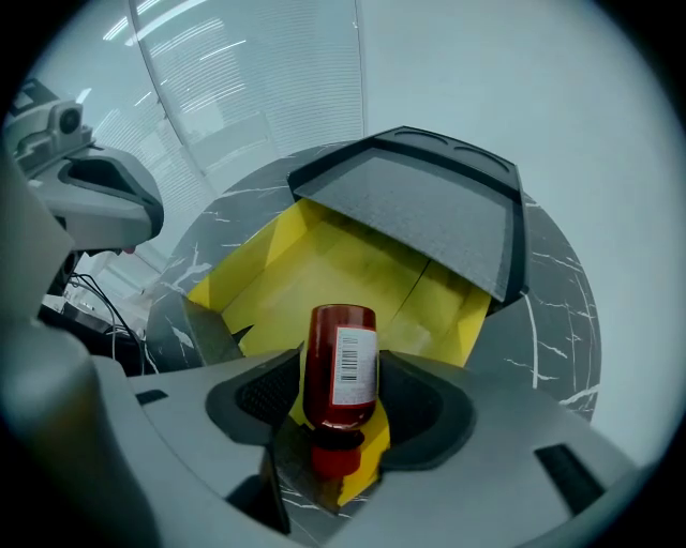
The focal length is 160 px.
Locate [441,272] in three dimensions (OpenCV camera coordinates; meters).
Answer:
(0.097, 0.000, 0.147)

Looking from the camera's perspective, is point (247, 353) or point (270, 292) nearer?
point (247, 353)

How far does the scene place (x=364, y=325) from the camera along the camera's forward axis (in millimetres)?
92

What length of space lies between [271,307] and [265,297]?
16mm

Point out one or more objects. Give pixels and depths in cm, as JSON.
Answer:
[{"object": "open yellow box", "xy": [344, 272], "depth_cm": 16.4}, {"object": "small red bottle", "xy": [341, 364], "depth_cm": 7.7}]

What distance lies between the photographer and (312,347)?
8.6cm

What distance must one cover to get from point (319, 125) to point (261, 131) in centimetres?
33.1

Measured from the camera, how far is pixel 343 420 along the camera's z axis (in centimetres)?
6.8

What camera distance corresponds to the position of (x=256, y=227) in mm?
235

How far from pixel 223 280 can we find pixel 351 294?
140 millimetres

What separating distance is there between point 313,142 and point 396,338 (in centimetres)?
104.5

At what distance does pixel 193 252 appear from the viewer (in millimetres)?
231

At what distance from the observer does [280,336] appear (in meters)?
0.14

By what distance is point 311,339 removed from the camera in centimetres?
8.9

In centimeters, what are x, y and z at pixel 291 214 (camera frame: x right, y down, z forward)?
(-6.2, -6.8, 17.9)

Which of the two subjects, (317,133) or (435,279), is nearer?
(435,279)

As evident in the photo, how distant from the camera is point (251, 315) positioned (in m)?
0.15

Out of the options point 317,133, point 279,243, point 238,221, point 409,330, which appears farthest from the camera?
point 317,133
